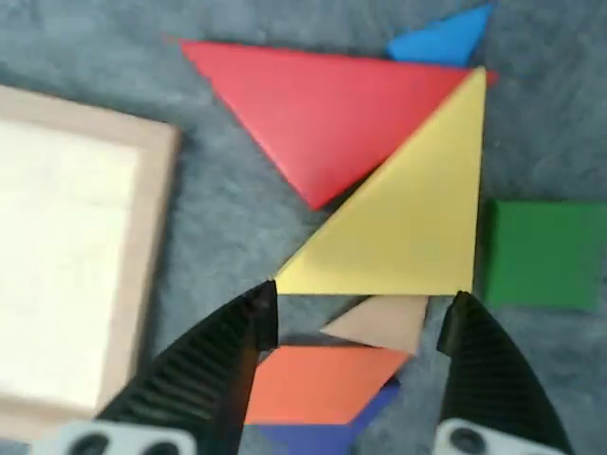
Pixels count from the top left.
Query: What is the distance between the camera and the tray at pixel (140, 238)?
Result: Somewhere near 144 millimetres.
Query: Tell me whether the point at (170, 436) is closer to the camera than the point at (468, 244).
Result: Yes.
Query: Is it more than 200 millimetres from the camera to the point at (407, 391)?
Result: No.
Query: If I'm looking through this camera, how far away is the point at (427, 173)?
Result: Depth: 139 millimetres.
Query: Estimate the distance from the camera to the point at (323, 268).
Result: That's 146 millimetres.
